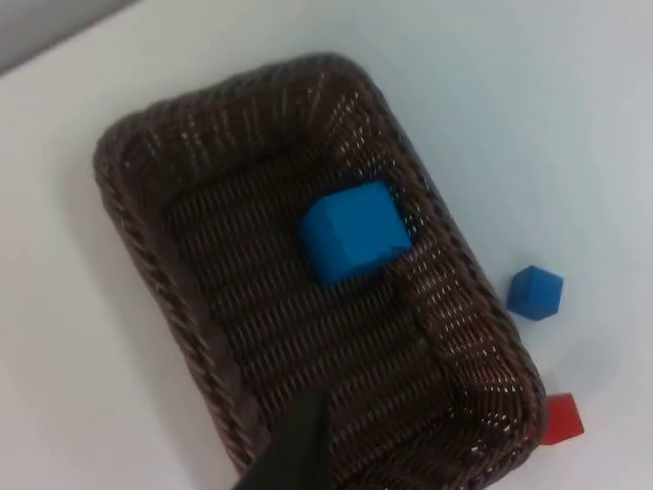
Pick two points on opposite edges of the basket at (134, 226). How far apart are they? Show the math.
Physical size ≈ 19.1 cm
Edges: (185, 362), (456, 226)
Size in the image = √((456 - 185)² + (362 - 226)²) = 303 px
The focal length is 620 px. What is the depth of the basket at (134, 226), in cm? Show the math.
Distance from the camera = focal length · physical size / size in the image = 620 · 19.1 / 303 = 39.1 cm
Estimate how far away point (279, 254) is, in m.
0.437
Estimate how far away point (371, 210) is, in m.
0.404
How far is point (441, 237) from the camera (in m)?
0.408
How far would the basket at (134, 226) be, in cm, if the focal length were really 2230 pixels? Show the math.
Distance from the camera = focal length · physical size / size in the image = 2230 · 19.1 / 303 = 140.6 cm
